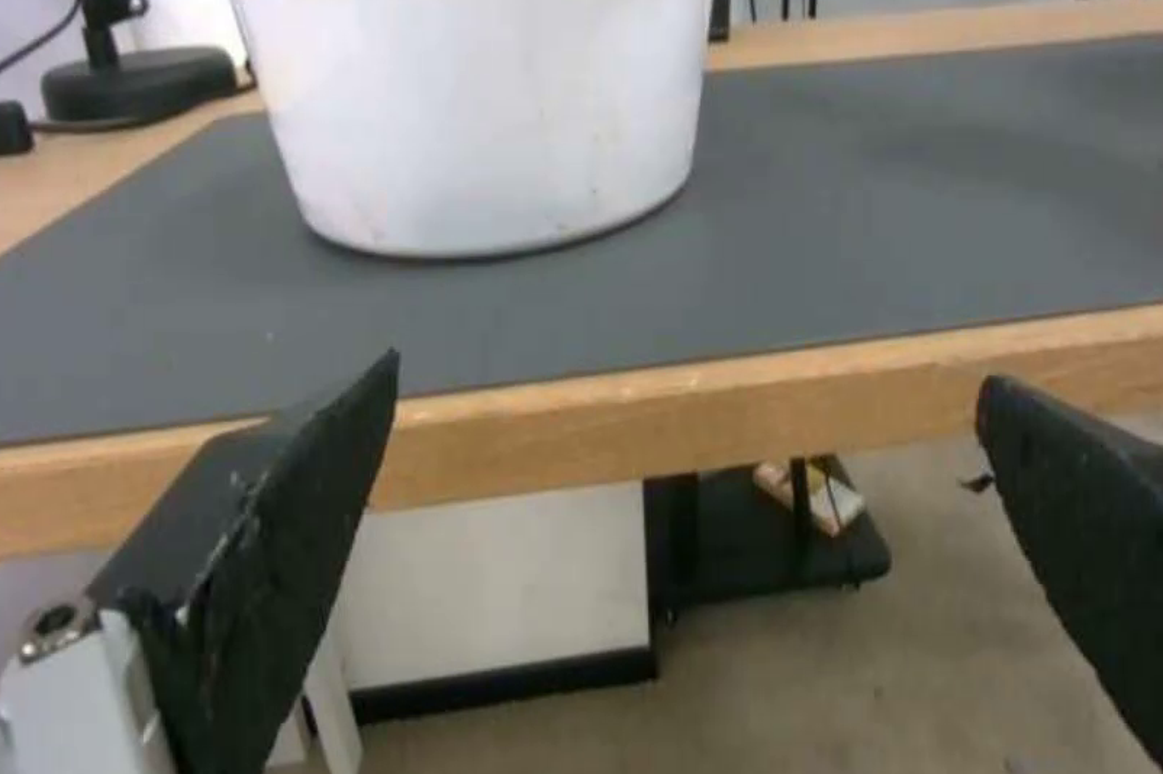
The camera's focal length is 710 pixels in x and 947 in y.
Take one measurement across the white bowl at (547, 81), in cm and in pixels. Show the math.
Actual span ~ 18.8 cm
Edges: (264, 98), (703, 72)
Apparent span = sqrt((703 - 264)**2 + (98 - 72)**2) = 440 px
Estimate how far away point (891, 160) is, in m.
0.385
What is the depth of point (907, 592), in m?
1.282
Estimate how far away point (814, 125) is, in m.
0.443
